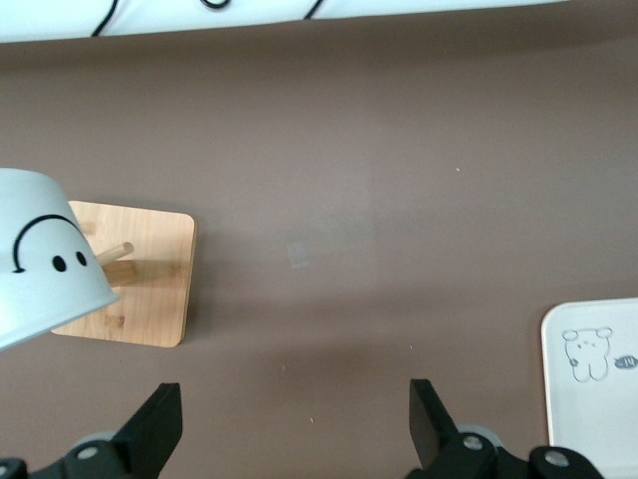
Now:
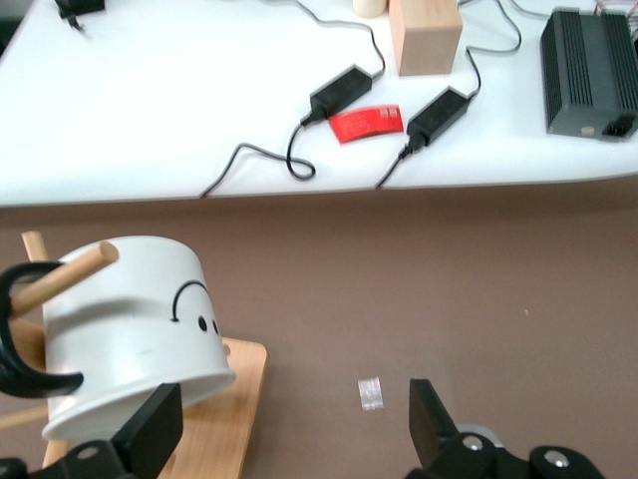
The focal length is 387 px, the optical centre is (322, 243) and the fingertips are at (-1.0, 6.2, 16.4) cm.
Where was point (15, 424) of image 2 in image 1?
out of view
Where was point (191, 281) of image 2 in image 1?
[37, 219]
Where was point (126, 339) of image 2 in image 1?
out of view
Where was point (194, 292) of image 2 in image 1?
[43, 230]
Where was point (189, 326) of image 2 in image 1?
[41, 273]
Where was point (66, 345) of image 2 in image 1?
out of view
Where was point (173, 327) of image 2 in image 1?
[19, 280]
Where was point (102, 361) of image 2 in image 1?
out of view
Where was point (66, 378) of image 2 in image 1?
out of view
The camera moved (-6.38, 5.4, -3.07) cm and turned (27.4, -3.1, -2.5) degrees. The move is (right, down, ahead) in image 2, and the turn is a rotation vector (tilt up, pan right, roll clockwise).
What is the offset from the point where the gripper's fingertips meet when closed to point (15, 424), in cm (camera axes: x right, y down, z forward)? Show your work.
In image 1: out of view, so can't triangulate
Estimated depth ~ 28.8 cm
Right of the camera ~ -23.0 cm
Down from the camera ~ 13.5 cm
From the fingertips = (right, down, depth) - fingertips = (-23.0, 13.5, 28.8) - (-1.0, 6.2, 16.4) = (-22.0, 7.3, 12.4) cm
If I closed now, would that point be between the fingertips? no
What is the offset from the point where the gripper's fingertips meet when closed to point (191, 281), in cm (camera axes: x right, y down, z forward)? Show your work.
In image 1: (37, 219)
Lens distortion: small
With the camera's turn undone = (37, 219) rotated by (-27.4, 3.1, 2.5) degrees = (44, 398)
Parallax in x = 44 - 191 = -147 px
Pixels from centre = 44 - 322 = -278 px
Depth = (focal length * move right - pixels from centre * move ahead) / parallax = (387 * (-6.38) - (-278) * (-3.07)) / (-147) = (-2469.06 - 853.46) / (-147) = -3322.52 / (-147) = 22.6 cm
Right of the camera = (x - centre x) * depth / focal length = (191 - 322) * 22.6 / 387 = -7.7 cm
Down from the camera = (y - centre y) * depth / focal length = (281 - 243) * 22.6 / 387 = 2.2 cm
From the fingertips = (right, down, depth) - fingertips = (-7.7, 2.2, 22.6) - (-1.0, 6.2, 16.4) = (-6.7, -4.0, 6.2) cm
If I closed now, would that point be between the fingertips? no
